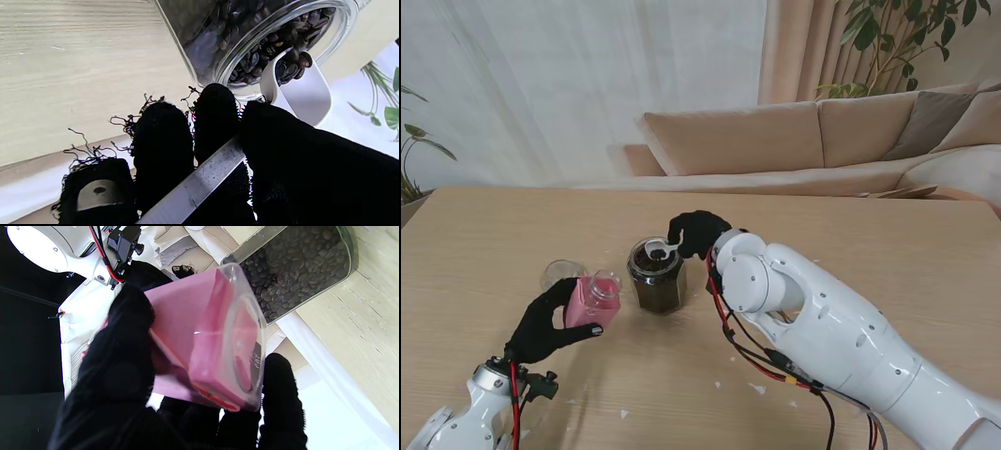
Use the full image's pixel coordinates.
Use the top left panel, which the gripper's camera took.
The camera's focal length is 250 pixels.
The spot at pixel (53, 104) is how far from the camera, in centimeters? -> around 32 centimeters
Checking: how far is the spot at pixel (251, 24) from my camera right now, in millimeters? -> around 118 millimeters
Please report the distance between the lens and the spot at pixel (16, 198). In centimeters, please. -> around 36 centimeters
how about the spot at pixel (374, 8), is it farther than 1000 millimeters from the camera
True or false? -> false
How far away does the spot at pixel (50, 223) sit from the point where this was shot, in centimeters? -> around 35 centimeters
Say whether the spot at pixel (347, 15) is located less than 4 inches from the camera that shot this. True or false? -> false
